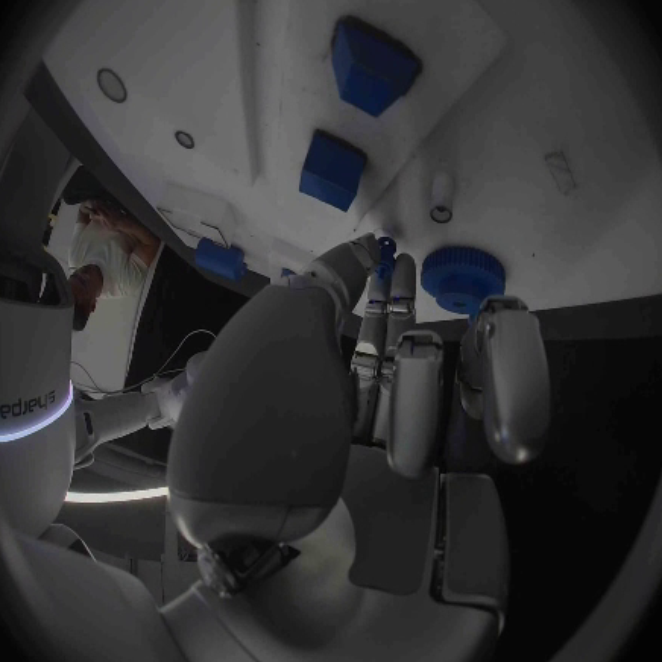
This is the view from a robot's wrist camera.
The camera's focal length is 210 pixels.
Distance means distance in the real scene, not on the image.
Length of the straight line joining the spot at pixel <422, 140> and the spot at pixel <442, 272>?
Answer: 8.0 cm.
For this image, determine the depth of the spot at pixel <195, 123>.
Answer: 6.4 cm.
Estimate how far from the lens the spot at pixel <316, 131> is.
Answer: 6.4 cm.
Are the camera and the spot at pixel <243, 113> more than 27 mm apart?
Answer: Yes.
